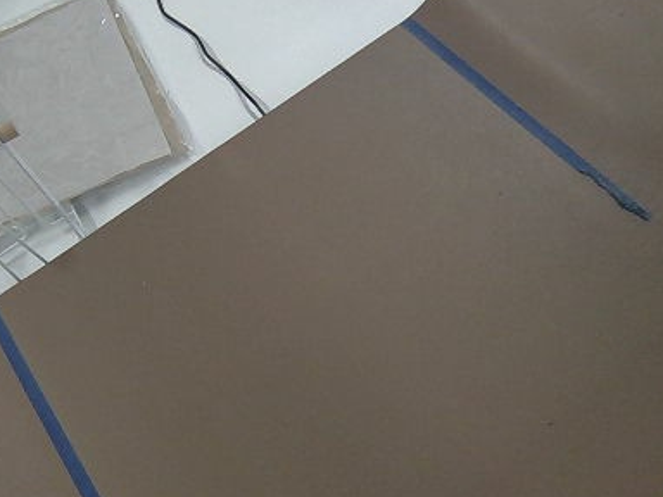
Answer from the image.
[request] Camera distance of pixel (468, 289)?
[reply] About 54.4 cm.
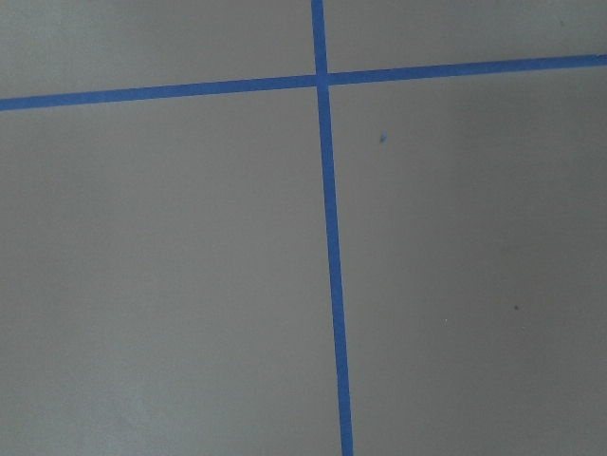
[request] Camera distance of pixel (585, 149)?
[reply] About 37.2 cm.
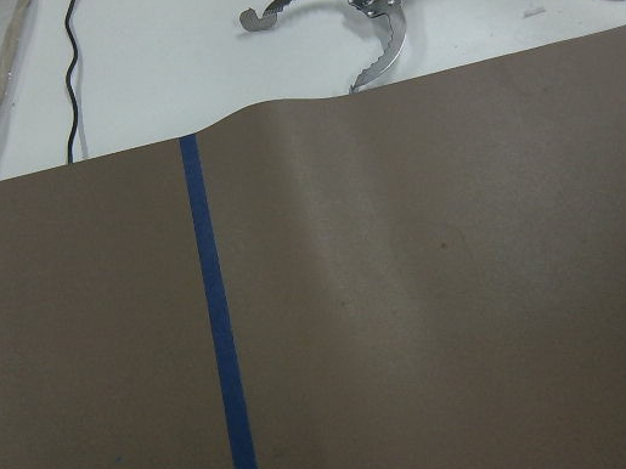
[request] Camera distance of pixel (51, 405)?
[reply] About 27.2 cm.
